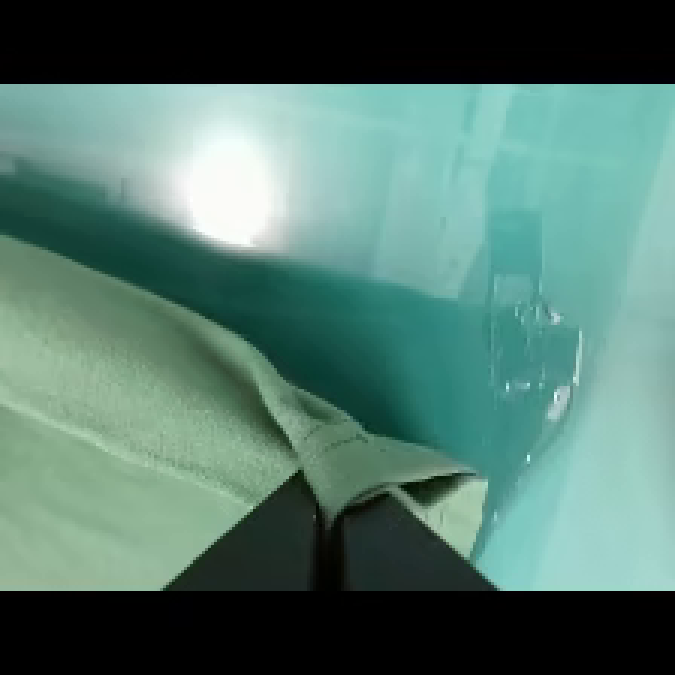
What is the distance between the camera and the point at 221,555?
0.114 metres

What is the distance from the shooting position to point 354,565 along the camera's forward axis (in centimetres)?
11.4

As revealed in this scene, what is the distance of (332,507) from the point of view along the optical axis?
140 mm

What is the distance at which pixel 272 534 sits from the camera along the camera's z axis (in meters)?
0.123

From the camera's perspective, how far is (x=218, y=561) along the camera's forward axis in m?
0.111

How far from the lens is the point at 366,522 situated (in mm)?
130
